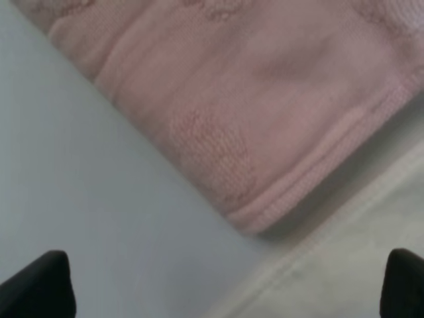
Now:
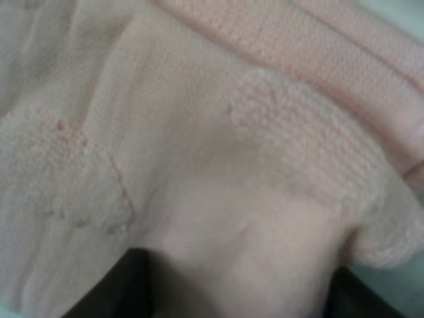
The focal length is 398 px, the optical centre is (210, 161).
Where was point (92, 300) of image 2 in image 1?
on the gripper
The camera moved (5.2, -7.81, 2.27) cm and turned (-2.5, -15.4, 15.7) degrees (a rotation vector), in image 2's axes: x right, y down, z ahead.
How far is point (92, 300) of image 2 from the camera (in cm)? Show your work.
In image 1: it moves with the camera, so can't triangulate
Estimated depth ≈ 8.2 cm
